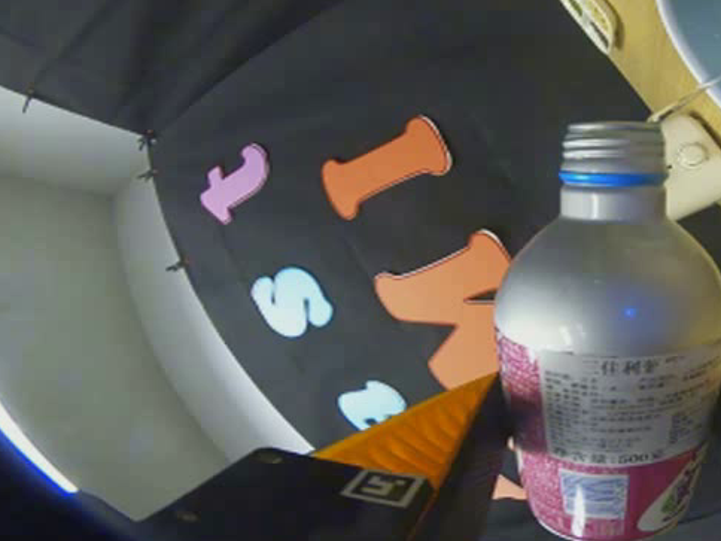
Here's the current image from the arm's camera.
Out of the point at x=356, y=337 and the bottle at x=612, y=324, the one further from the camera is the point at x=356, y=337.
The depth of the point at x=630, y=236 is 4in.
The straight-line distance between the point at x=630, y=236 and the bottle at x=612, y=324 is 1in.
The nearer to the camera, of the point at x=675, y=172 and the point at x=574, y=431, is the point at x=574, y=431.
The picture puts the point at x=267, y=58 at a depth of 38in.
